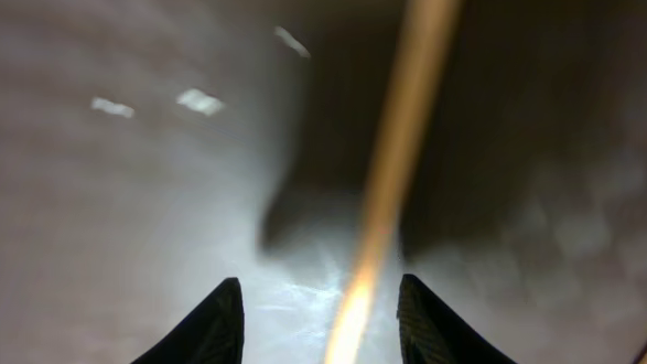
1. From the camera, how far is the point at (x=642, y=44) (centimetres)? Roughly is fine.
8
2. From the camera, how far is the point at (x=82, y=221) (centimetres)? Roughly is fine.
12
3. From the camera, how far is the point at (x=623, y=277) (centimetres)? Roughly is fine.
10
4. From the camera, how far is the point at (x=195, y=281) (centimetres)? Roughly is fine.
12
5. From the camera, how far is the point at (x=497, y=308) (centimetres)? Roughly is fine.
11
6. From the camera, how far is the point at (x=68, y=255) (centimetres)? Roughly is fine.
12
